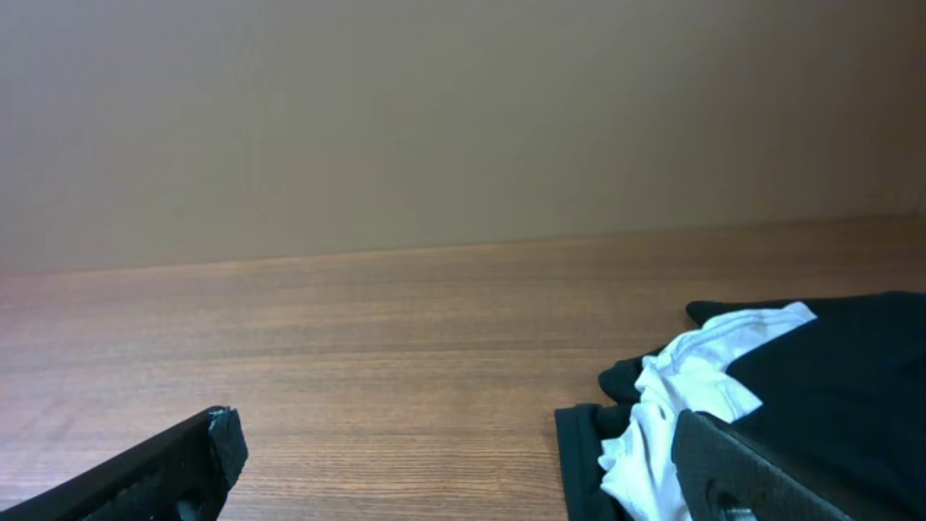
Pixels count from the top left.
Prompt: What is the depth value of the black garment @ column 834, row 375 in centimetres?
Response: 31.5

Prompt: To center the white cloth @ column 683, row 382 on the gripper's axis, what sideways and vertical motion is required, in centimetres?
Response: right 15.8, down 14.6

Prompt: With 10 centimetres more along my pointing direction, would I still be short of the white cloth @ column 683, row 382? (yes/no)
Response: yes

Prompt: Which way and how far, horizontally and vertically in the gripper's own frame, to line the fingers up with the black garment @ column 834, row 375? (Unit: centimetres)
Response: right 25.3, down 13.1

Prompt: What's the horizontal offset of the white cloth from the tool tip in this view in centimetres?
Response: right 15.8

